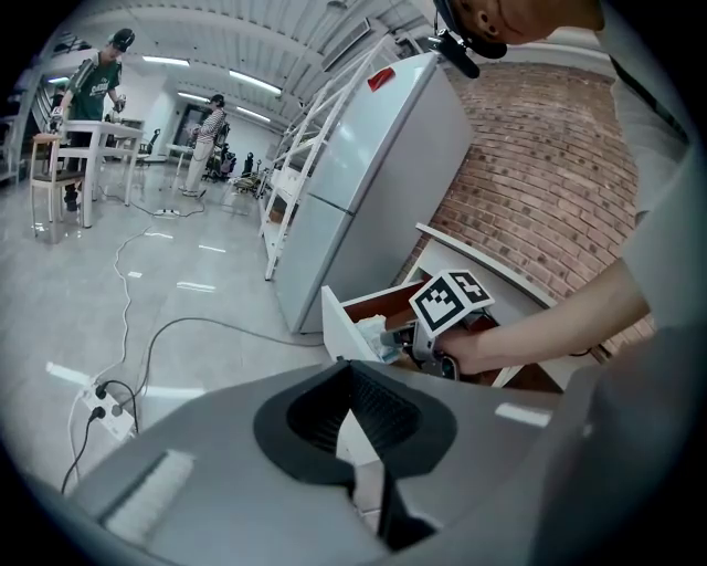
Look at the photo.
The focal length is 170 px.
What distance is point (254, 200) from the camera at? Estimated at 343.4 centimeters.
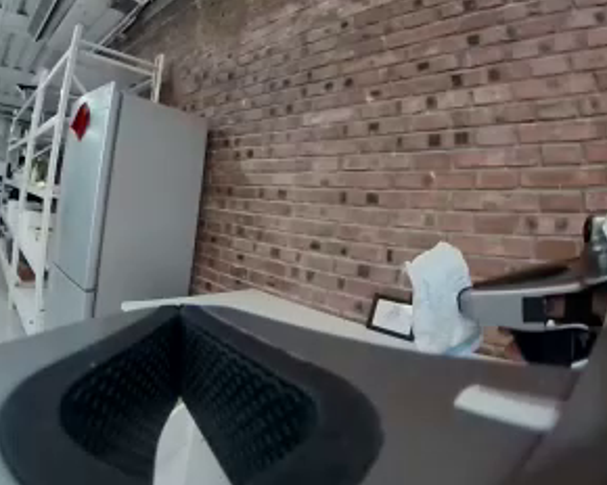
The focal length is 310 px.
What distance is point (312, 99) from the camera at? Estimated at 117.6 centimeters.
